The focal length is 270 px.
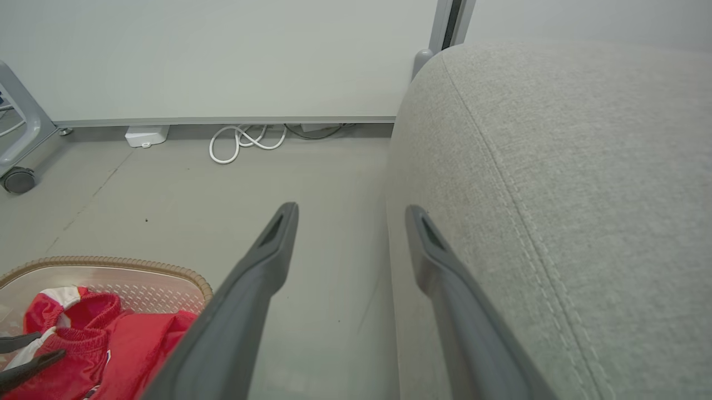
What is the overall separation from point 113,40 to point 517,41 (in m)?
0.74

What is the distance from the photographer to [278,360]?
38.7 centimetres

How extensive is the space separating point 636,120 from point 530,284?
0.463 feet

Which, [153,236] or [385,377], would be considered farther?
[153,236]

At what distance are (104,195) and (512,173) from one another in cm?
78.9

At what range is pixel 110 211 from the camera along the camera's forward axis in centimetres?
56.2

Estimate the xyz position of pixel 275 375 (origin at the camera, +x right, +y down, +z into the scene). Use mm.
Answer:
(-109, 248, 375)

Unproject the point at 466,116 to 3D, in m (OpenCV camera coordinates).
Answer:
(0.093, -0.068, 0.220)

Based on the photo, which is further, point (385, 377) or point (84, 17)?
point (84, 17)

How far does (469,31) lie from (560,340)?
0.62 meters

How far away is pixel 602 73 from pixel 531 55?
0.204 feet

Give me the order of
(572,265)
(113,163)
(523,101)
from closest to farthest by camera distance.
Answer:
(572,265) → (523,101) → (113,163)

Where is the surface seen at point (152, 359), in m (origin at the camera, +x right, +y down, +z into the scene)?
(-0.212, 0.170, 0.276)

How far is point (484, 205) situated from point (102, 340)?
41.0 cm

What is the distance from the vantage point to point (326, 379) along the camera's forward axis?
0.37 meters

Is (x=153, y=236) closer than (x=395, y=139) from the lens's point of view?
No

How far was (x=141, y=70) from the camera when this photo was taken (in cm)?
58.1

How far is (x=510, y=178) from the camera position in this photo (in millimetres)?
162

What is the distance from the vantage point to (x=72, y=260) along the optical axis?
31.1 centimetres

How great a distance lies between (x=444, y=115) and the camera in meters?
0.24

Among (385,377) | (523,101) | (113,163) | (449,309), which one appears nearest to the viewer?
(449,309)

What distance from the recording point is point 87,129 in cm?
76.5

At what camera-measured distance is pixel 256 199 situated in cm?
59.5
